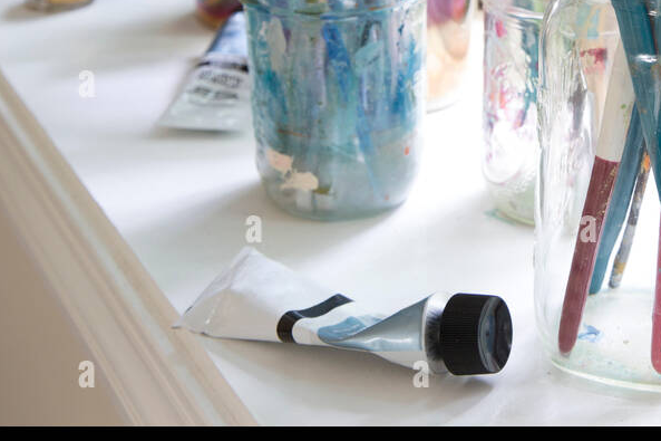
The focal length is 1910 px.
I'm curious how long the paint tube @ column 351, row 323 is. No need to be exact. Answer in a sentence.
End to end, the paint tube @ column 351, row 323 spans about 129 mm.
